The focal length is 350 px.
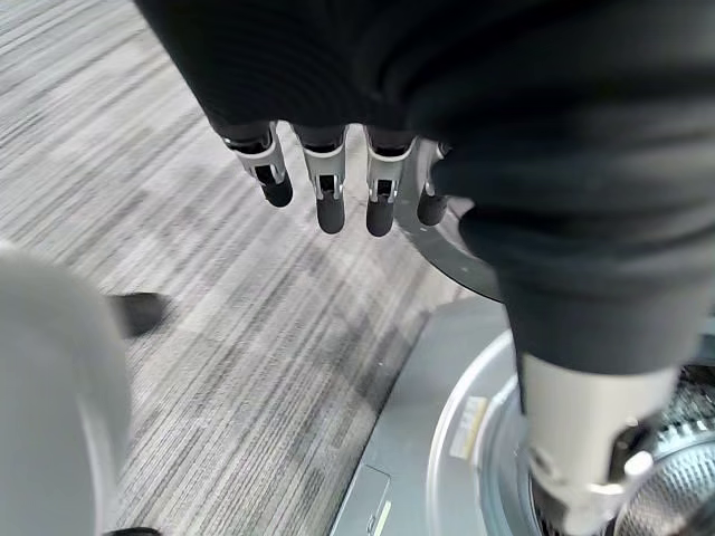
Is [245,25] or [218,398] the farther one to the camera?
[218,398]

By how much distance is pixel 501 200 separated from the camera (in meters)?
0.068

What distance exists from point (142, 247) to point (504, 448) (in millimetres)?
579

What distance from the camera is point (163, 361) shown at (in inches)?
20.25

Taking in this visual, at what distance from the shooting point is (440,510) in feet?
1.397

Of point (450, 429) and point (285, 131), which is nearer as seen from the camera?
point (450, 429)

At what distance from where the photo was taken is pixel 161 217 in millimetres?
550

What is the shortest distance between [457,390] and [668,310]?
0.493 m

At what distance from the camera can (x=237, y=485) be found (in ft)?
1.743

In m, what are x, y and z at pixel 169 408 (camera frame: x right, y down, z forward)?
(-0.283, 0.173, 0.507)

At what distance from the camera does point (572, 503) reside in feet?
0.279

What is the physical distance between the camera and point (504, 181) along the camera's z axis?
63 millimetres

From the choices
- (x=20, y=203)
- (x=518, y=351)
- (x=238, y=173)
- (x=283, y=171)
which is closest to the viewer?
(x=518, y=351)

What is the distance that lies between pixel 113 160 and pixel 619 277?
673 millimetres

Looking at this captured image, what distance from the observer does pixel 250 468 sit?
544 millimetres

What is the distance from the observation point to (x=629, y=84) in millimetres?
43

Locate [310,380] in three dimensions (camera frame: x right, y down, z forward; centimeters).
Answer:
(-9.6, 16.0, 60.9)

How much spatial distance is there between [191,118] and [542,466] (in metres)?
0.699

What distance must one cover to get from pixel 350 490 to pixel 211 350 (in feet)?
1.061

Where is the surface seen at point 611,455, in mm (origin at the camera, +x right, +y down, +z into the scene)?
(57, 38, 81)

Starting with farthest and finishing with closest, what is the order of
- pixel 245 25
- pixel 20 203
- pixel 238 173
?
pixel 238 173, pixel 20 203, pixel 245 25

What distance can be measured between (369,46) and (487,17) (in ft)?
0.065

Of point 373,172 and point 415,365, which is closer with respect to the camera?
point 373,172
